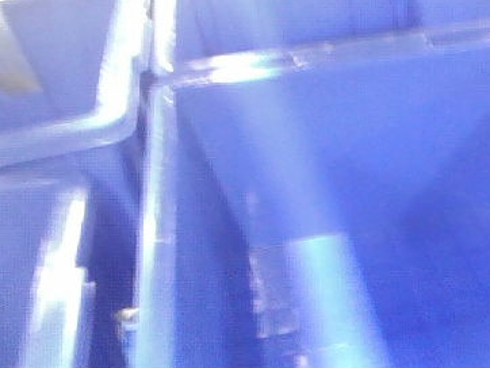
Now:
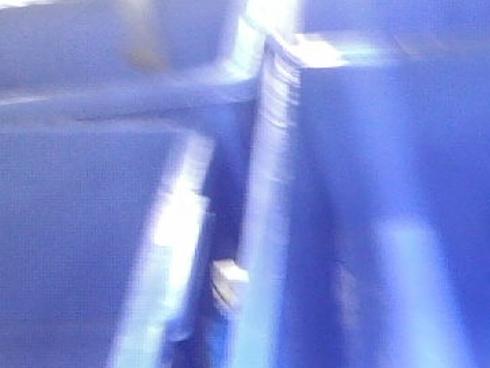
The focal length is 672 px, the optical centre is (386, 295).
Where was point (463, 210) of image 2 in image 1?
[376, 216]
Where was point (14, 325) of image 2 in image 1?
out of view
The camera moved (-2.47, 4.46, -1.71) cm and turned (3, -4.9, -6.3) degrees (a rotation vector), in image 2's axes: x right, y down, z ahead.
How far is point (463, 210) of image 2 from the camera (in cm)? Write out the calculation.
Same point in image 1: (376, 216)
Lens distortion: small
Without the rotation = (376, 216) rotated by (-3, 4.9, 6.3) degrees = (440, 254)
Disparity in y = 254 − 210 = 44 px
Pixels from centre = 254 − 295 = -41 px
Depth = (focal length × move down − pixels from centre × move ahead) / disparity = (672 × 4.46 − (-41) × (-1.71)) / 44 = (2997.12 − 70.11) / 44 = 2927.01 / 44 = 66.5 cm
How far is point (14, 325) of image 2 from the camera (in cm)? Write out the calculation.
Same point in image 1: out of view, so can't triangulate
Depth by eye ≈ 54.7 cm
